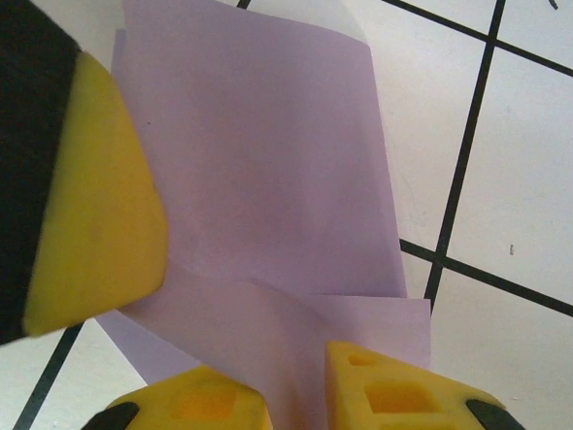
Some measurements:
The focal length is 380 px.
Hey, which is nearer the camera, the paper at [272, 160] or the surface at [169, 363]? The surface at [169, 363]
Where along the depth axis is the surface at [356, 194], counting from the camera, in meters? 0.131 m
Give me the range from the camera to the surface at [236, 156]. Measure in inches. 5.1 in
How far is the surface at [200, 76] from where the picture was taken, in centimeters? 13.8 cm
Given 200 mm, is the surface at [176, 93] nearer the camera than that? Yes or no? Yes
